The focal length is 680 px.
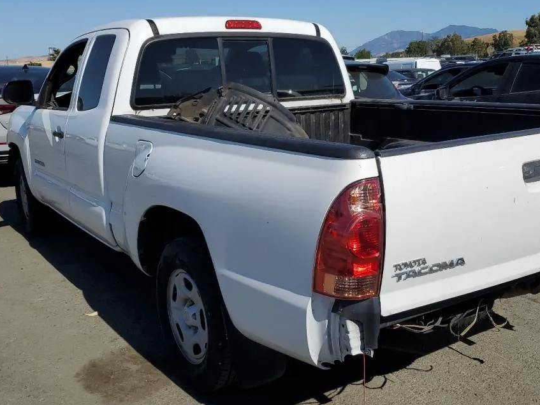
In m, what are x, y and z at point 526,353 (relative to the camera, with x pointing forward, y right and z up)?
(4.10, 1.60, -0.94)

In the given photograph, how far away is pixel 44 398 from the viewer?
3.78m

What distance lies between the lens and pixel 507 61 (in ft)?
30.8

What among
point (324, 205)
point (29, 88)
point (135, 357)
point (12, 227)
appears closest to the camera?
point (324, 205)

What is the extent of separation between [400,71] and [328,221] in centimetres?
2314

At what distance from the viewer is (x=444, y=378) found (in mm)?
3828

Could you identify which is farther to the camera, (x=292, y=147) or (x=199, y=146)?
(x=199, y=146)

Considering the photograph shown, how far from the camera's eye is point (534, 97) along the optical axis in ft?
28.4

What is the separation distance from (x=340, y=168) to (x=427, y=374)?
1893 millimetres

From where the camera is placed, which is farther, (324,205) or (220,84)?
(220,84)

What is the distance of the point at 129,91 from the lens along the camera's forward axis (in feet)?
14.6

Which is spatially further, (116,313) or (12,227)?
(12,227)

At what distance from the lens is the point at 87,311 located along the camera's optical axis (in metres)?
5.08

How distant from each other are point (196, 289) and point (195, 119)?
1.38m

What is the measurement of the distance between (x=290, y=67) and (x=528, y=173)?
2598 mm

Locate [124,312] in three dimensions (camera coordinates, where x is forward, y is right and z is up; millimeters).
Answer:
(5018, -1070, -807)

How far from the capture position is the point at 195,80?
475 centimetres

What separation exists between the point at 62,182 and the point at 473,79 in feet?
23.0

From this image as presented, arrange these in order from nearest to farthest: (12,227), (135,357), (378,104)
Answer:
(135,357) → (378,104) → (12,227)

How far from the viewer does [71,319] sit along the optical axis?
194 inches

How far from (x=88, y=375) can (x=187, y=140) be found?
159 cm

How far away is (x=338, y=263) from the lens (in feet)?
8.41

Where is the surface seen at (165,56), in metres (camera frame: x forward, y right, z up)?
(4.61, -0.70, 0.98)
